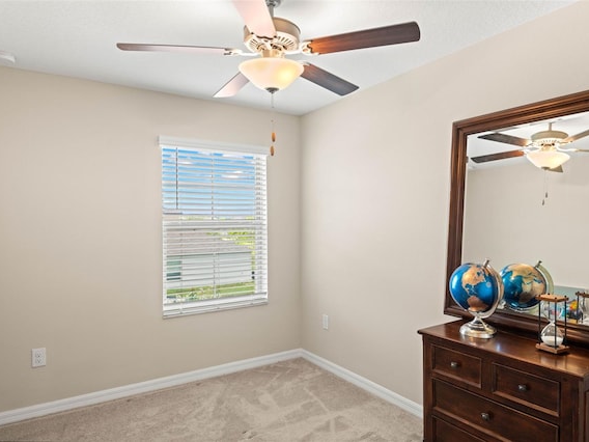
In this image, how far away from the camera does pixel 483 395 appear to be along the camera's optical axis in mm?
1993

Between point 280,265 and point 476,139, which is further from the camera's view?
point 280,265

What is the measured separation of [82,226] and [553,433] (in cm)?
317

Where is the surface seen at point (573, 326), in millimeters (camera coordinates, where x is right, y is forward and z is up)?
(1361, 1976, -512)

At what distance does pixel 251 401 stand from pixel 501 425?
1.86 metres

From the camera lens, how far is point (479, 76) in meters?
2.50

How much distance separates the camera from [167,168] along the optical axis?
350 cm

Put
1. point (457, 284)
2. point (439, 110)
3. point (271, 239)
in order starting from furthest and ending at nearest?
point (271, 239) > point (439, 110) > point (457, 284)

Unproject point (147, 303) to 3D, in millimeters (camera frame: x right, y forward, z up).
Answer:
(-1207, 3414, -679)

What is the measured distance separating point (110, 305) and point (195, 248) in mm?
809

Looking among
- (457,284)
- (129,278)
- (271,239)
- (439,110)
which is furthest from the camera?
(271,239)

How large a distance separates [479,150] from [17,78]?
124 inches

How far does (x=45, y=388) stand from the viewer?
3020 mm

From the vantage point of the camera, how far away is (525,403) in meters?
1.82

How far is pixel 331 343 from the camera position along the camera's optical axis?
378cm

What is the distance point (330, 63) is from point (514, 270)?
1.75m

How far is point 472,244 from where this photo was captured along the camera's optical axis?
2.52m

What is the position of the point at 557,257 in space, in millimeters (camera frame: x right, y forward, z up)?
(1365, 2109, -191)

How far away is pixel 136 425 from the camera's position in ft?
9.27

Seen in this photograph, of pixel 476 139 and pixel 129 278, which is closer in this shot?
pixel 476 139

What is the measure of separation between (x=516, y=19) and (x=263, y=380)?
10.4ft

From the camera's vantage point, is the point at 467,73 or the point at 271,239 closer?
the point at 467,73

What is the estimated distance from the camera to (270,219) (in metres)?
4.01
